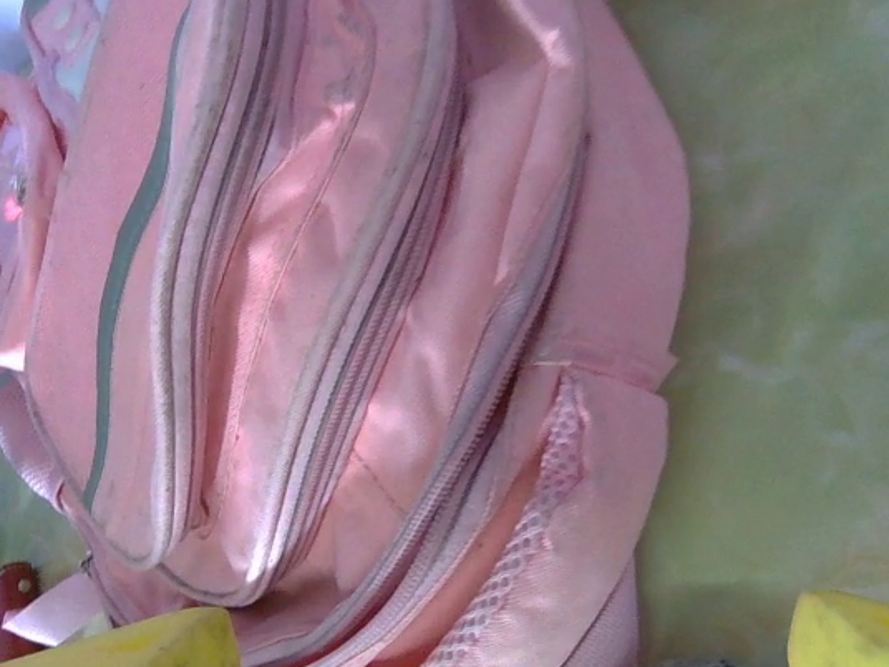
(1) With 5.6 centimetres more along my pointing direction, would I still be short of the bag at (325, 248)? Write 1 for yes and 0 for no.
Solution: 1
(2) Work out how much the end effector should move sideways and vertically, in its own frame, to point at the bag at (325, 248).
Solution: left: 4.8 centimetres, up: 3.2 centimetres
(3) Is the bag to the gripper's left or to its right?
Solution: left
